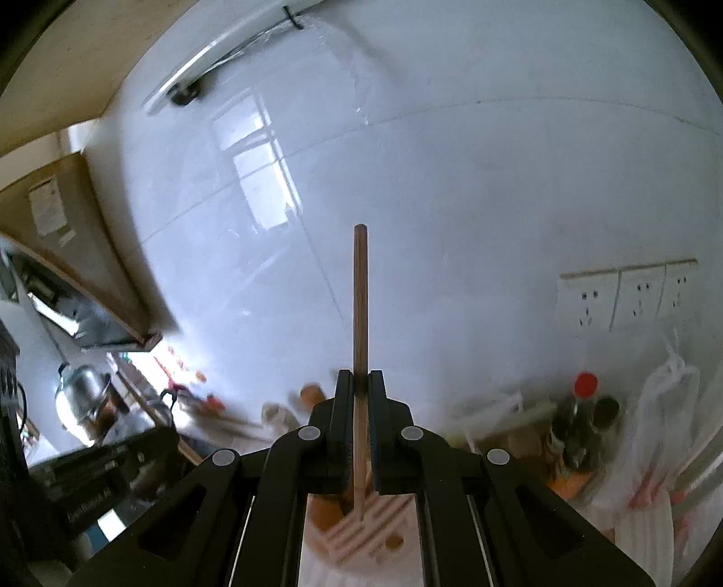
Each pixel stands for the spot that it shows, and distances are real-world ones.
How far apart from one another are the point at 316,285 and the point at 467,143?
0.213 m

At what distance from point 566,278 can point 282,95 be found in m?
0.323

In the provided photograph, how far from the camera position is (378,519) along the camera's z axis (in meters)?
0.224

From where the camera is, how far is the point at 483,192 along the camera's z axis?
0.205m

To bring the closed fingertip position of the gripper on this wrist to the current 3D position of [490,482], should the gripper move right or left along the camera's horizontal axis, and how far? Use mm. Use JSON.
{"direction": "right", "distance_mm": 35}

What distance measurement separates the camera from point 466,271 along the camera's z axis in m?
0.250

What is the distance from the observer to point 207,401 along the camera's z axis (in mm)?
602

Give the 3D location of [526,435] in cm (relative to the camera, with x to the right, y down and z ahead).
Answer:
(24.5, 18.8, 32.3)

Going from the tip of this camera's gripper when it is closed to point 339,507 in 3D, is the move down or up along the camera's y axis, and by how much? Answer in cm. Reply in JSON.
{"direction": "down", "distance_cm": 18.8}

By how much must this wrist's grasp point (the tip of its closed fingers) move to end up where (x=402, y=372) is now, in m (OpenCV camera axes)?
(0.054, 0.047, 0.220)

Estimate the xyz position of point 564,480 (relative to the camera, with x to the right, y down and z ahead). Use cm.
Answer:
(26.3, 22.2, 23.0)

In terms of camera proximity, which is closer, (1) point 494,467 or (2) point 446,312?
(1) point 494,467

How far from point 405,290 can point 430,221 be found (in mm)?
78

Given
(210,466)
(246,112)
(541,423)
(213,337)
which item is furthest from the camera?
(213,337)

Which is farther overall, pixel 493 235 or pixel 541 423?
pixel 541 423

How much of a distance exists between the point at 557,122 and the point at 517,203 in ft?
0.288

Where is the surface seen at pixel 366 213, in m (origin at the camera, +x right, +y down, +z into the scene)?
(0.006, -0.087, 0.245)

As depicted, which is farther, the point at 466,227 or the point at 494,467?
the point at 466,227

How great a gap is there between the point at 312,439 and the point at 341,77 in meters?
0.253

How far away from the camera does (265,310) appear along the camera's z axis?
0.354 m

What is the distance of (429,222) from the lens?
23.4 cm

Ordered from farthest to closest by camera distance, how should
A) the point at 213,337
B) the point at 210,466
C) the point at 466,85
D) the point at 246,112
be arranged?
1. the point at 213,337
2. the point at 246,112
3. the point at 466,85
4. the point at 210,466

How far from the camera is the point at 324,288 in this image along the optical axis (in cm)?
30.7

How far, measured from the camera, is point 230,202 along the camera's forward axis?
27.1 centimetres

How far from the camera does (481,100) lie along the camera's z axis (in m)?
0.159

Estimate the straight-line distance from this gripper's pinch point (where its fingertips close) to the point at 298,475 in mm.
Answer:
69

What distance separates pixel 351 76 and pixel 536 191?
185 millimetres
